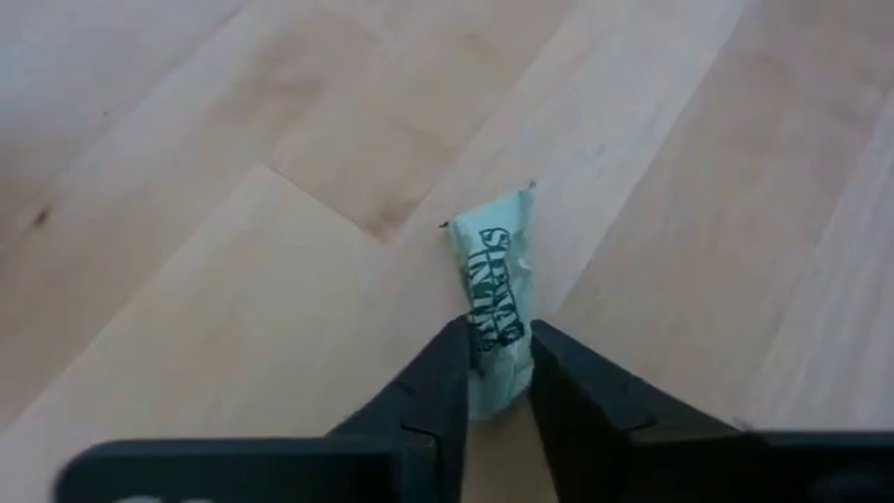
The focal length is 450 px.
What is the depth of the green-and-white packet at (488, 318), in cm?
10.3
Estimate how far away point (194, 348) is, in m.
0.108
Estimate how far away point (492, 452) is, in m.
0.100
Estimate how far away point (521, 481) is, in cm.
9.7
